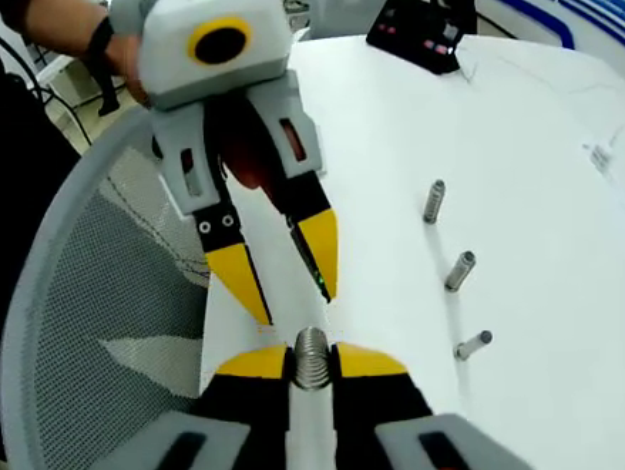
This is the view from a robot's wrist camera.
From the camera's viewpoint, the farther of point (231, 210) and the spring near (311, 352) is point (231, 210).
The pins near (461, 271) appears at a camera distance of 23.1 cm.
The depth gap between point (110, 228) and the farther point (157, 183) is 6.3 cm.
Point (413, 202) has a depth from the camera of 32.7 cm.
Looking through the camera, point (289, 265) is about 30.5 cm away.
Point (96, 379) appears at a camera distance of 20.4 cm.
Measured from the camera, point (219, 284) is 30.2 cm away.
